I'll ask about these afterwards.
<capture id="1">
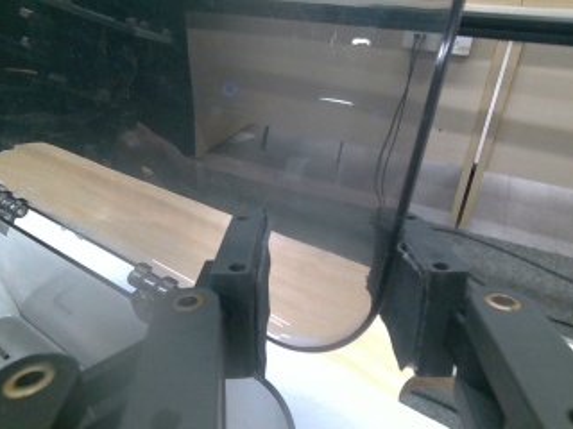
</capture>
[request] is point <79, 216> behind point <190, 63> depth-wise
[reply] yes
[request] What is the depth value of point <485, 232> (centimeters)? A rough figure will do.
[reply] 140
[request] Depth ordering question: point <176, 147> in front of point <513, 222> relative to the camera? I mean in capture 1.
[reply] yes
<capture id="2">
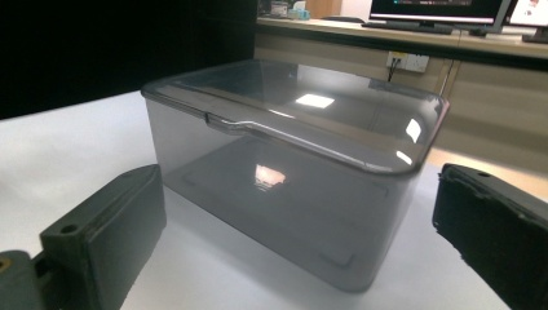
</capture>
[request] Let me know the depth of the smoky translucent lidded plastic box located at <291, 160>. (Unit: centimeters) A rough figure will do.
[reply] 17
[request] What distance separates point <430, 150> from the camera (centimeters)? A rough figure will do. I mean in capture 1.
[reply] 126
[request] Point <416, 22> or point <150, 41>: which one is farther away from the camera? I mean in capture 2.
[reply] point <416, 22>
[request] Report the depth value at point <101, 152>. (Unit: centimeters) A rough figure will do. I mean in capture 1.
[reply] 17
